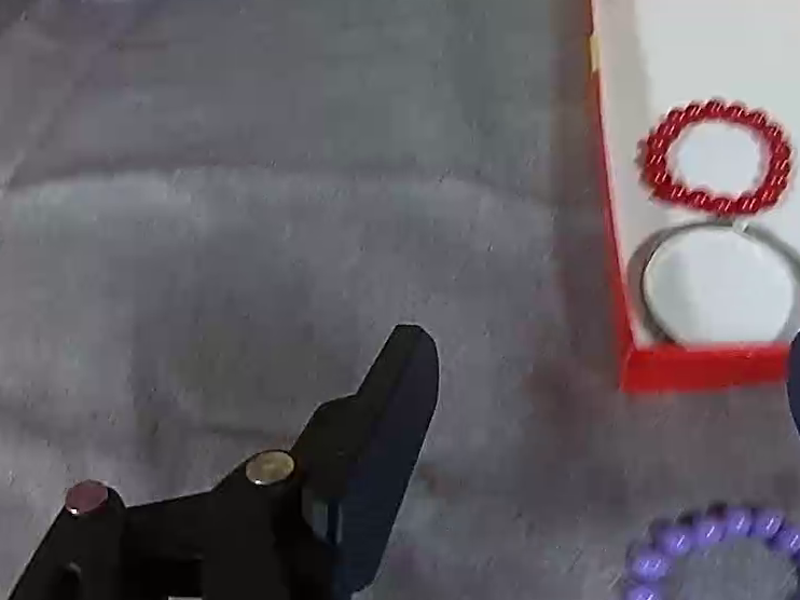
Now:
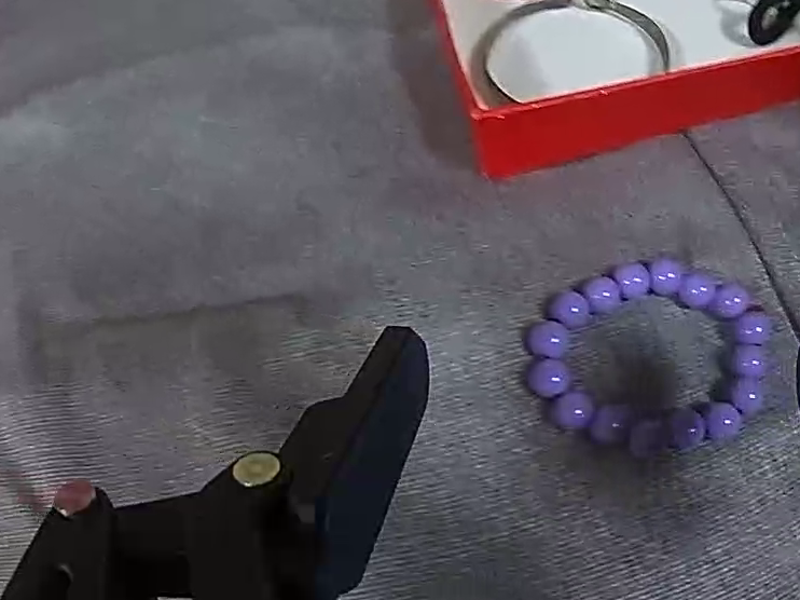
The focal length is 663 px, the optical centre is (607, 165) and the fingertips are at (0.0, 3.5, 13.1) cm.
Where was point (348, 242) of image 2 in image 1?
[480, 425]
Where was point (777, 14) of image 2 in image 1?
out of view
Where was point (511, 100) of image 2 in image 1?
[662, 328]
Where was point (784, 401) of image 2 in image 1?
out of view
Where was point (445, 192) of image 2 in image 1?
[580, 398]
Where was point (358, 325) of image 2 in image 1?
[480, 507]
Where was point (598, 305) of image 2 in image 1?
[701, 541]
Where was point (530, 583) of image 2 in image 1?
out of view
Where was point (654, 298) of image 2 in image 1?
[749, 541]
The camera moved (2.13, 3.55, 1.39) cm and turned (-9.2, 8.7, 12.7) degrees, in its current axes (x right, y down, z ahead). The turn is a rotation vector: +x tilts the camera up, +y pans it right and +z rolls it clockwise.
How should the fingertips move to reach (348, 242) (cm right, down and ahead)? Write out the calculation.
In image 1: (480, 425)
Lens distortion: too large to triangulate
Estimated depth ≈ 17.4 cm
Right of the camera ≈ -7.2 cm
Down from the camera ≈ 2.1 cm
Offset = (right, down, depth) - fingertips = (-7.2, 2.1, 17.4) - (0.0, 3.5, 13.1) = (-7.2, -1.4, 4.3) cm
Between the fingers? no
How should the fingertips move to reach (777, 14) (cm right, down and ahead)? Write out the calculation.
In image 1: out of view, so can't triangulate
Estimated depth ≈ 23.3 cm
Right of the camera ≈ 6.3 cm
Down from the camera ≈ -5.5 cm
Offset = (right, down, depth) - fingertips = (6.3, -5.5, 23.3) - (0.0, 3.5, 13.1) = (6.3, -9.0, 10.2) cm
Between the fingers? no
